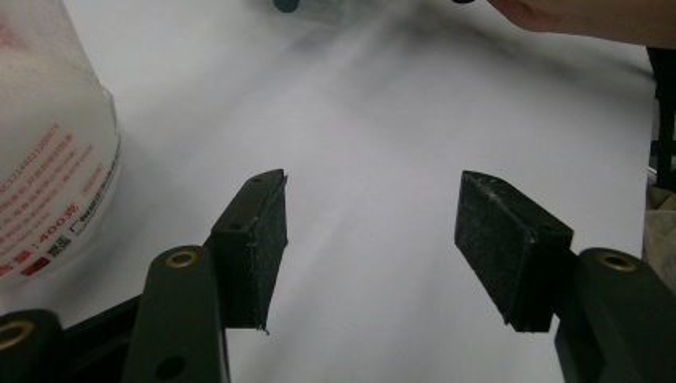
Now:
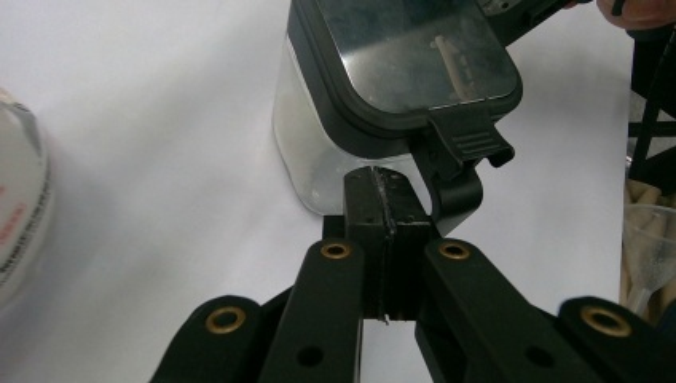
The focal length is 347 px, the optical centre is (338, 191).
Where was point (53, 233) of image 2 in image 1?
[116, 199]
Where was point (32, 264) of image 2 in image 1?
[100, 221]
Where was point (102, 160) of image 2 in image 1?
[159, 141]
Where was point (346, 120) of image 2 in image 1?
moved
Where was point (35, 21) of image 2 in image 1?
[112, 25]
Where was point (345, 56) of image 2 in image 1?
moved
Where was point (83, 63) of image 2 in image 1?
[147, 59]
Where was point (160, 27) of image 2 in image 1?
[211, 32]
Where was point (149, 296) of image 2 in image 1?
hidden
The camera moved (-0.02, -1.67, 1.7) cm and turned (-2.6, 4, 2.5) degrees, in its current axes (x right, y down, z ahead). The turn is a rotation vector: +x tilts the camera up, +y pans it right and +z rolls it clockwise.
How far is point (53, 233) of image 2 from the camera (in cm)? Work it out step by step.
Match in image 1: (116, 199)
Lens distortion: small
Corrected for the turn = (116, 199) rotated by (2.6, -4, -2.5) degrees = (81, 194)
Shift in y = 194 − 233 = -39 px
Pixels from centre = 194 − 191 = 3 px
Depth = (focal length × move down − pixels from centre × move ahead) / shift = (347 × (-1.67) − 3 × 1.7) / (-39) = (-579.49 − 5.1) / (-39) = -584.59 / (-39) = 15.0 cm
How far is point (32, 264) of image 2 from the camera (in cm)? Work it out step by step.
Match in image 1: (100, 221)
Lens distortion: small
Corrected for the turn = (100, 221) rotated by (2.6, -4, -2.5) degrees = (65, 218)
Shift in y = 218 − 264 = -46 px
Pixels from centre = 218 − 191 = 27 px
Depth = (focal length × move down − pixels from centre × move ahead) / shift = (347 × (-1.67) − 27 × 1.7) / (-46) = (-579.49 − 45.9) / (-46) = -625.39 / (-46) = 13.6 cm
